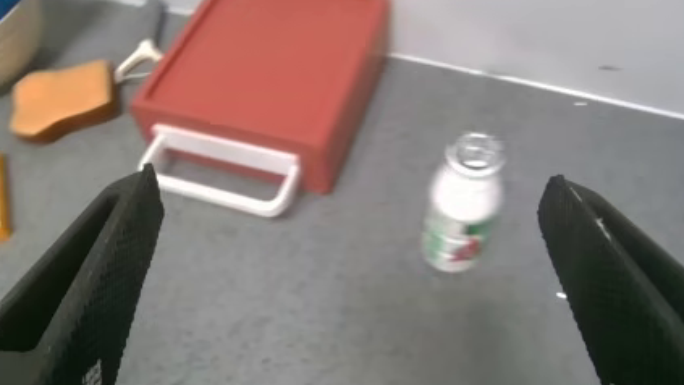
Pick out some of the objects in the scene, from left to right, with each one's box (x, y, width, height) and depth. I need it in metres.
1. bread slice: [10, 60, 106, 82], 0.576 m
2. white bottle: [422, 133, 83, 139], 0.360 m

